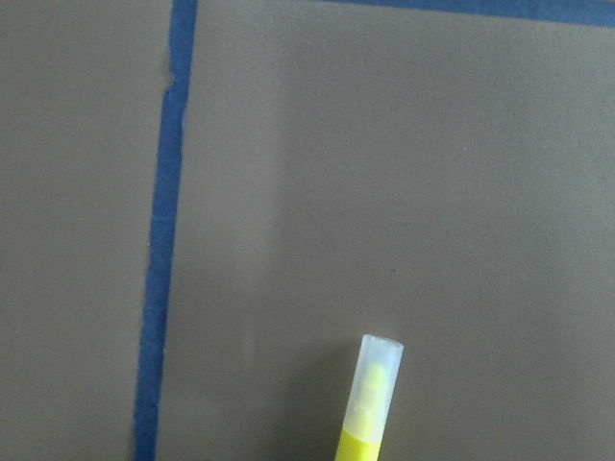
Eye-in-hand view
[INFO] pixel (503,436) distance from lens (centimetres): 17.7
[INFO] pixel (539,388) distance from lens (centimetres): 17.7
[INFO] pixel (502,78) distance from lens (centimetres): 17.7
